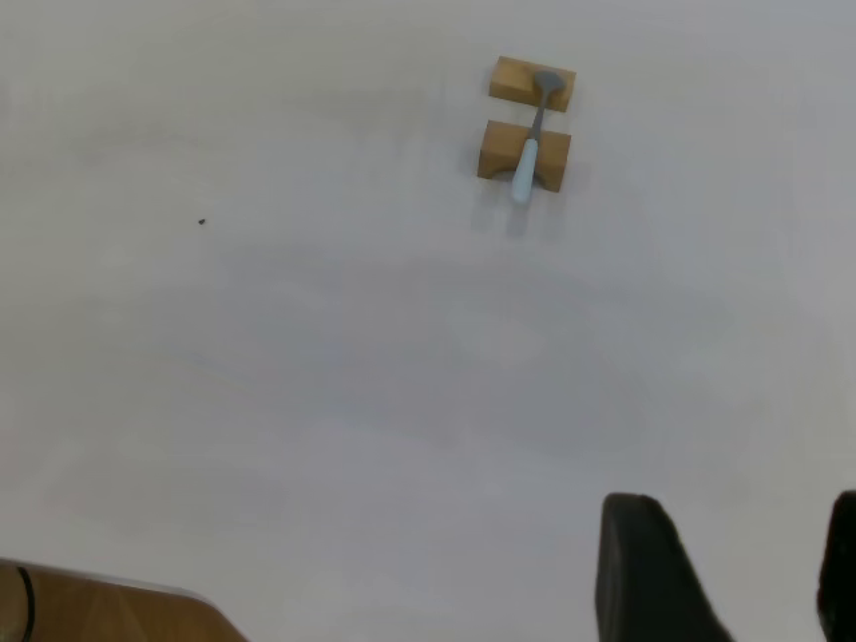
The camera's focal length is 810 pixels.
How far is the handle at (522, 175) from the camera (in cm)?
57.7
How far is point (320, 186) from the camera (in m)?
0.579
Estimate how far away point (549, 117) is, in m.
0.618
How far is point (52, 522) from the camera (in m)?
0.460
